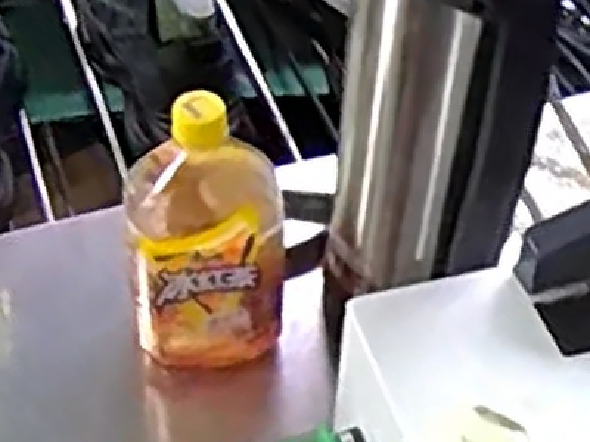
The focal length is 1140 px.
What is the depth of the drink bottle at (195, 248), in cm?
69.8
